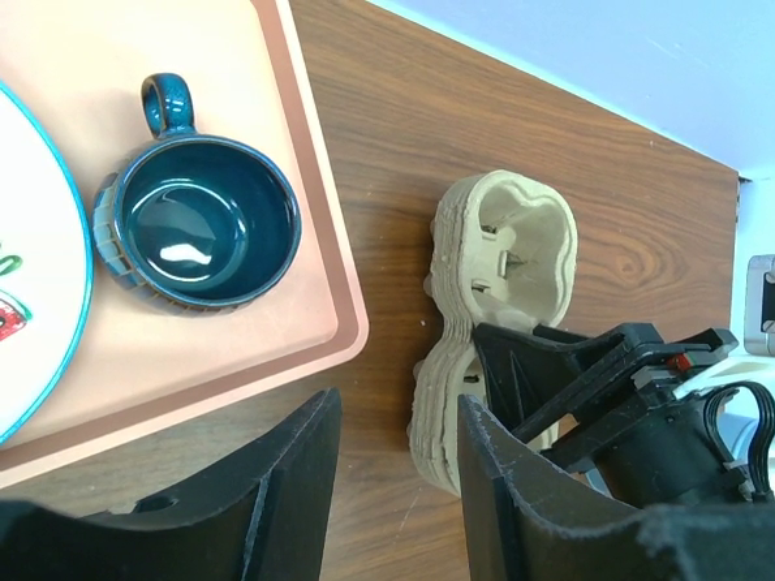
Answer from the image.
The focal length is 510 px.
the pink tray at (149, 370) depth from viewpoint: 26 centimeters
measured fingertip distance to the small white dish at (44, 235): 19 centimeters
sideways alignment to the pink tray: Left: 13 centimeters
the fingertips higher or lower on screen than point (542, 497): Higher
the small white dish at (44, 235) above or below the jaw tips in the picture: Above
